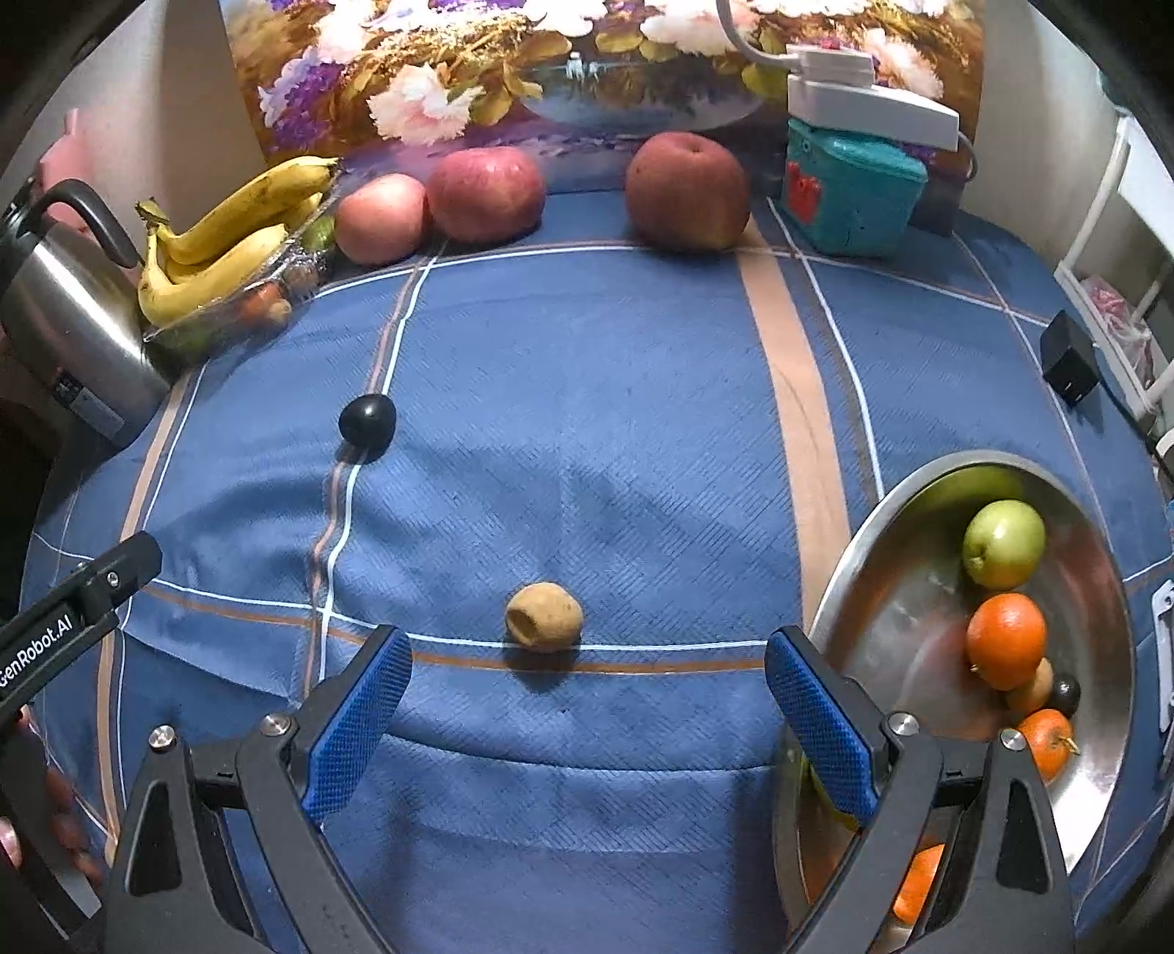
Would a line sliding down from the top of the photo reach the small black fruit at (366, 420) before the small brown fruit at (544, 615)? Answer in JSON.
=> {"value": "yes"}
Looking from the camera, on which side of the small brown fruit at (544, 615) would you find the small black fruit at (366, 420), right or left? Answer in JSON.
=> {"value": "left"}
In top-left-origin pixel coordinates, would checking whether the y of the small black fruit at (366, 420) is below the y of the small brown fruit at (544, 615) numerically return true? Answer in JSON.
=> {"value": "yes"}
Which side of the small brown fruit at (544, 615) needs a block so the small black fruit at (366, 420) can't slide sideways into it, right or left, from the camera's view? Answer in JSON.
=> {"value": "left"}
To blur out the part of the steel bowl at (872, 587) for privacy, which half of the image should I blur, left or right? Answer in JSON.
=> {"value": "right"}
